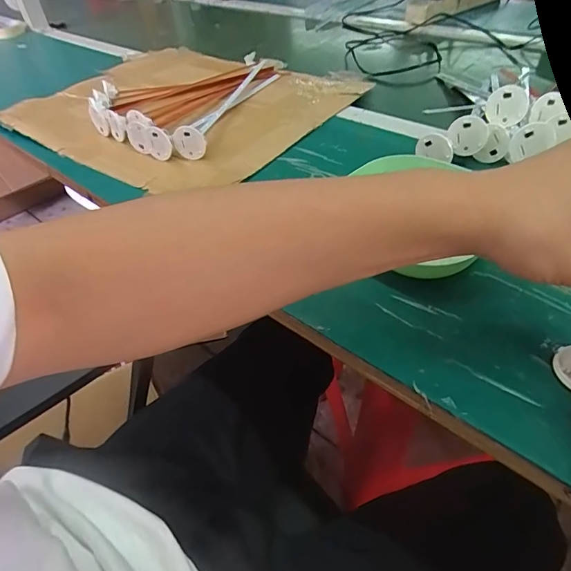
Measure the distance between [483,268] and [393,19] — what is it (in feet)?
3.023

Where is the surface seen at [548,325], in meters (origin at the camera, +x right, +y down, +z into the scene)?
(0.184, 0.028, 0.287)

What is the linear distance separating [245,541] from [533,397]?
0.896 feet

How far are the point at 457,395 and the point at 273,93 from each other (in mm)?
548

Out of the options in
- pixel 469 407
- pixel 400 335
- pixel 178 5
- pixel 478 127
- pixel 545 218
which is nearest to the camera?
pixel 545 218

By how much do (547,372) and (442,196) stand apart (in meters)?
0.151

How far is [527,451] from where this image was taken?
0.752 feet

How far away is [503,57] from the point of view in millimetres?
740

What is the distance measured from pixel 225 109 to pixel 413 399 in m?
0.473

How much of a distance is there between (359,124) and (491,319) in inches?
13.38

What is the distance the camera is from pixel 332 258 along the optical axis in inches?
8.00

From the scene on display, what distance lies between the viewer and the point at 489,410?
245 mm

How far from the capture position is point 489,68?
0.686 m

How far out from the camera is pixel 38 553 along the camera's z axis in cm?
21.8

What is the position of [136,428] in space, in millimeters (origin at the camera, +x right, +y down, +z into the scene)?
(-167, 160, 462)

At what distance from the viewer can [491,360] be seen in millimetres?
271

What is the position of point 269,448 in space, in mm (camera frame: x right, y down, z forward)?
(-21, 207, 522)

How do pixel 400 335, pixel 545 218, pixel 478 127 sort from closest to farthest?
1. pixel 545 218
2. pixel 400 335
3. pixel 478 127

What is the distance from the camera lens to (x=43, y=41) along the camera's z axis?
100.1cm

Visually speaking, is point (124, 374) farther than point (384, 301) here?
Yes

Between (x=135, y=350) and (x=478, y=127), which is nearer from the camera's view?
(x=135, y=350)

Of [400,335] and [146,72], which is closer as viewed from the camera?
[400,335]

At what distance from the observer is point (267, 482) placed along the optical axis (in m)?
0.470
